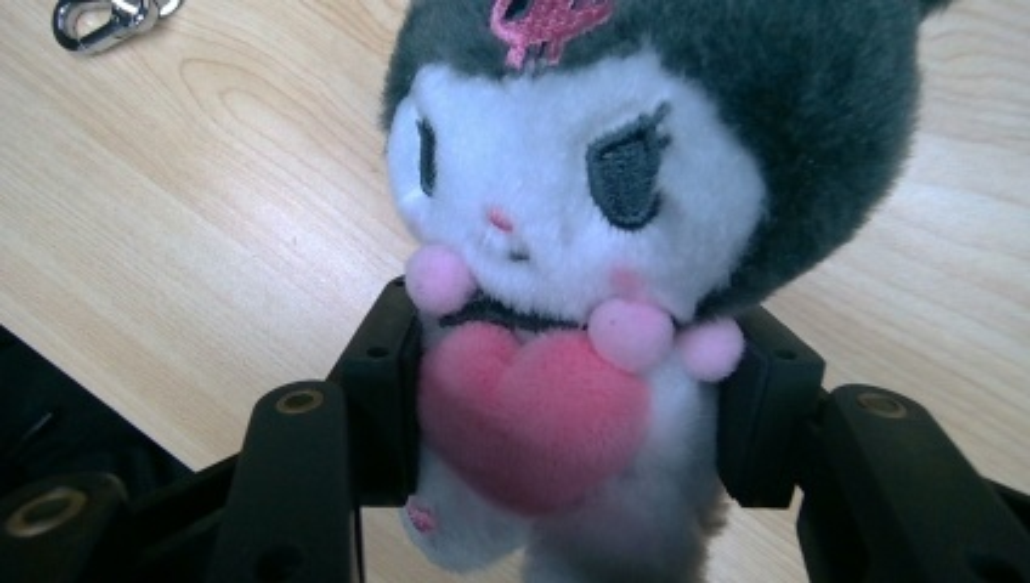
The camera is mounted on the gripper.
How wide must the gripper open to fit around the pink heart? [mm]

roughly 31 mm

Estimate the camera's range to the pink heart. [mm]

roughly 73 mm

